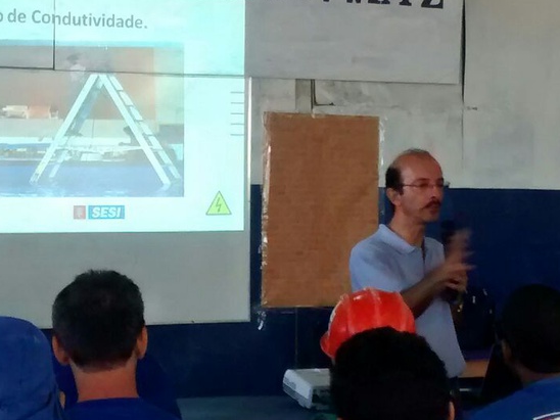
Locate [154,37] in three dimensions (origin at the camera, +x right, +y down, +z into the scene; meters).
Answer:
(-0.54, -0.75, 3.71)

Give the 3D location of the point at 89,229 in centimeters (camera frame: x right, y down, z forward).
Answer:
(-82, 8, 366)

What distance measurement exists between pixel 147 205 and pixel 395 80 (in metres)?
1.30

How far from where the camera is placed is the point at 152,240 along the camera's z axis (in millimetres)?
3741

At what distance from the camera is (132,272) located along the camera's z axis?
372cm

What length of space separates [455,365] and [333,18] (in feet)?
5.70

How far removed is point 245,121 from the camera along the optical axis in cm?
383

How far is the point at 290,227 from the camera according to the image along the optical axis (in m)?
3.91

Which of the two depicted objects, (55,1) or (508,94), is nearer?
(55,1)

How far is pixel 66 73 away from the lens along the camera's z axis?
3.63 m

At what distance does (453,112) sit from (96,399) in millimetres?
2934

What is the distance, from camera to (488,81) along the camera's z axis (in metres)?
4.20

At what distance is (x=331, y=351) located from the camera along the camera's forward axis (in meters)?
1.71

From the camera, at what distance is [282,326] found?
3951 millimetres

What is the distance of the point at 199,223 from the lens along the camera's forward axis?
379 cm

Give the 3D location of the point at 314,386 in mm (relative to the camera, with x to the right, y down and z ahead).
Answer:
(142, 733, 3548)

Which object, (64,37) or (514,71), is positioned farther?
(514,71)

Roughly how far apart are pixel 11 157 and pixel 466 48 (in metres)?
2.19

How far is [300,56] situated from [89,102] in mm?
969

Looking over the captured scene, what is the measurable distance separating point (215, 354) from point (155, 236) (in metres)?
0.60
